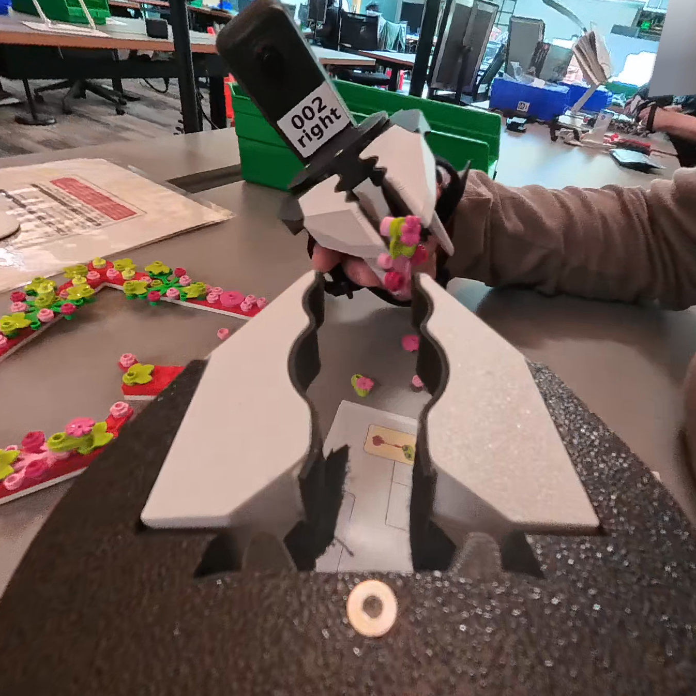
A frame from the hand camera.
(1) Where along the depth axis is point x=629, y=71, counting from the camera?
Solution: 3853 millimeters
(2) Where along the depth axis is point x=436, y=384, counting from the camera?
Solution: 100 millimeters
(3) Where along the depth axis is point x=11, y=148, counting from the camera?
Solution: 2570 millimeters
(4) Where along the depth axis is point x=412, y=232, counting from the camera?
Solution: 133 millimeters
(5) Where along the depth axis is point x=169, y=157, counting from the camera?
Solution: 524 millimeters
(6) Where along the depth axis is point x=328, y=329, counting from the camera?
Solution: 292 millimeters
